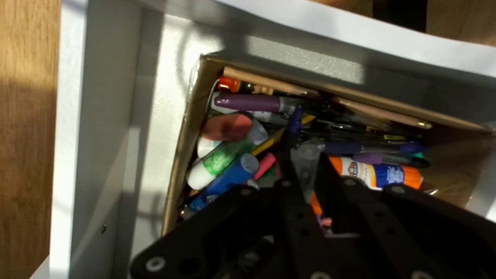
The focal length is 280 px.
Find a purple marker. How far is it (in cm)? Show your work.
Pixel: (240, 102)
Opposite edges: (214, 100), (296, 105)
Size in the image = √((296 - 214)² + (105 - 100)²) = 82 px
Real size ≈ 6.3 cm
Distance = focal length × real size / size in the image = 280 × 6.3 / 82 = 21.5 cm
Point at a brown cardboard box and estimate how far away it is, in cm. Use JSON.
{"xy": [458, 138], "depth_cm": 23.8}
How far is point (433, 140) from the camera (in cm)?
26.0
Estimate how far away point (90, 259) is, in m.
0.23
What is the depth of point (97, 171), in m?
0.20
